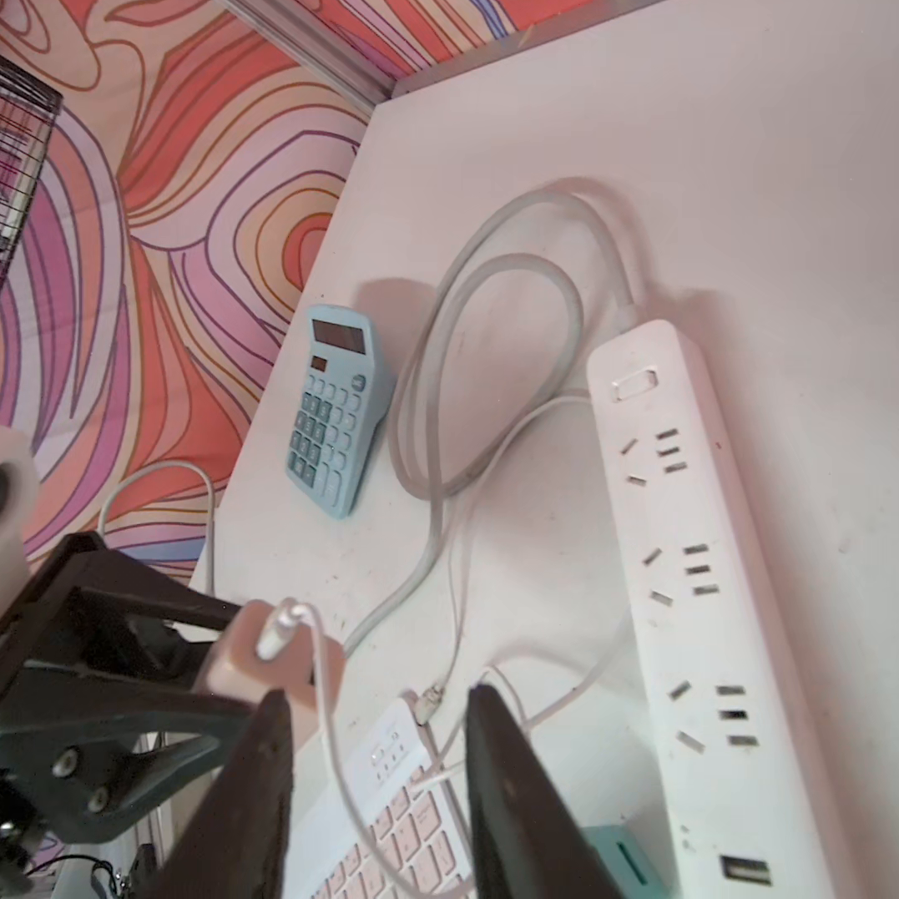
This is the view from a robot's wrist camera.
Query: How deep is the blue calculator seen at <346, 396> relative to the fingertips, in the gripper's pointing direction? Report lengths in mm. Number only.
Result: 328
Query: Align with the blue calculator seen at <346, 396>: left or right?
Result: left
